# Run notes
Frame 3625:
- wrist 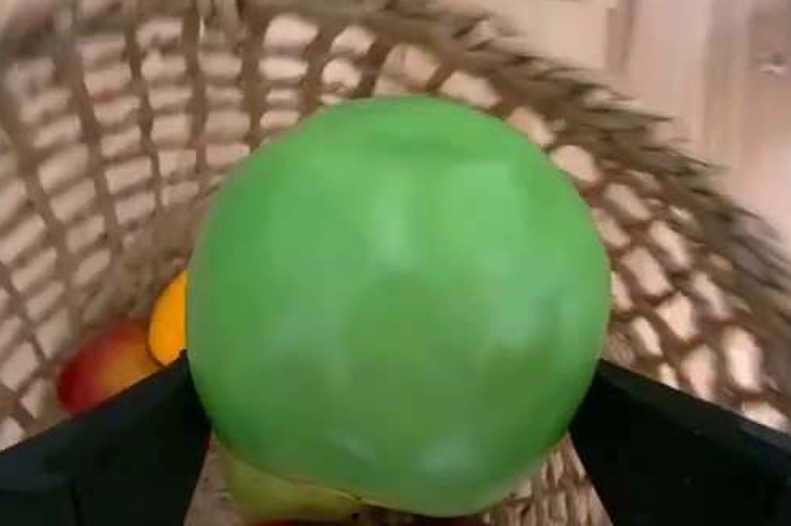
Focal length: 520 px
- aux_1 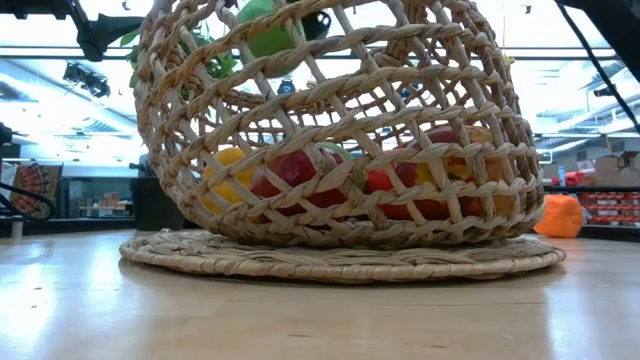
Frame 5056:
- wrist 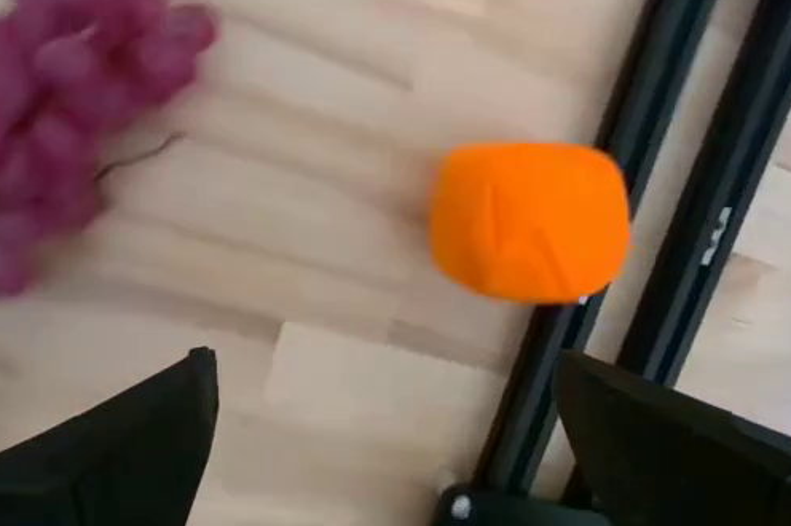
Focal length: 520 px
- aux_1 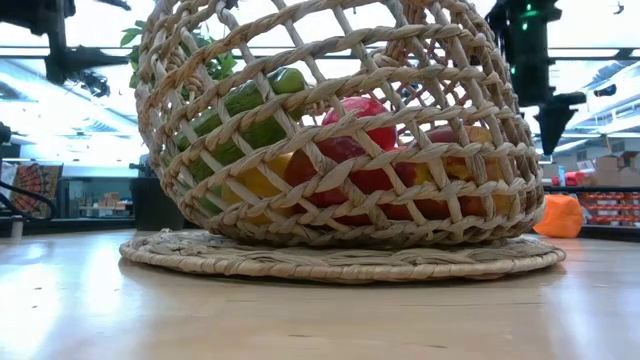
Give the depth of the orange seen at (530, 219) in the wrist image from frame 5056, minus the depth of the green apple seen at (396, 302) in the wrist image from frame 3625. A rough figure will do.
101 mm
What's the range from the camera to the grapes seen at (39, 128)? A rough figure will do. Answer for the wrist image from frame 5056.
around 159 mm
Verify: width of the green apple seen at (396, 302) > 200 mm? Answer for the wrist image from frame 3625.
no
